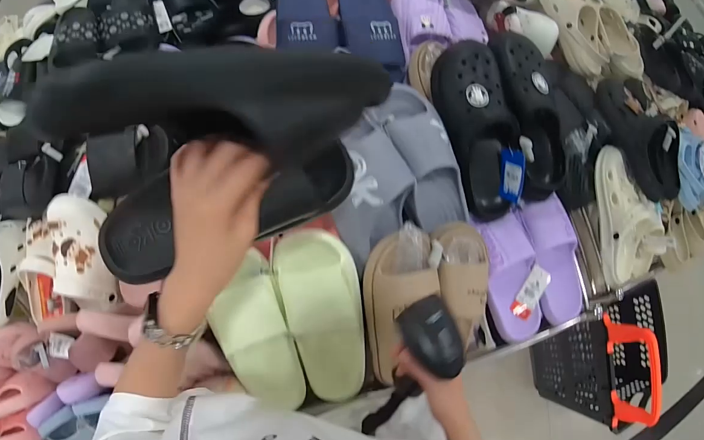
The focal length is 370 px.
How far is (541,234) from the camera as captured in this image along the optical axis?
1.865 ft

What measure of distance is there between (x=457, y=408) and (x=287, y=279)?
0.902 ft

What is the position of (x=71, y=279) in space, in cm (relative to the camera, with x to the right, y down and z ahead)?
(-43.4, 8.3, 45.4)

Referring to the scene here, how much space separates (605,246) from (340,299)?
511 mm

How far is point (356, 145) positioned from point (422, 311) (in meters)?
0.235

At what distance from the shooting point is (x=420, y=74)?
59.6 centimetres

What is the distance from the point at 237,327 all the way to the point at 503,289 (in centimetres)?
41.5

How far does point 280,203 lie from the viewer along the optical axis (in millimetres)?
334

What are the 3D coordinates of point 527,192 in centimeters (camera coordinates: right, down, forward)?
(31.5, -5.7, 60.8)

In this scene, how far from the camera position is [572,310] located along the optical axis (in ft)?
1.840

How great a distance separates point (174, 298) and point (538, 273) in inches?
22.25

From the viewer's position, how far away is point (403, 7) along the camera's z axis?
59.2 centimetres

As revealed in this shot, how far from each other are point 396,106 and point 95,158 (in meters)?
0.463

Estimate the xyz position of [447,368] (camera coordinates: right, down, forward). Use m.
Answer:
(0.108, 0.151, 0.365)

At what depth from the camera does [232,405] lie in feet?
0.915

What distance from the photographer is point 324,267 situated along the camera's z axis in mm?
489

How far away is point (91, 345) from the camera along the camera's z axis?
1.517 ft

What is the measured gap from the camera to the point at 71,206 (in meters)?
0.457
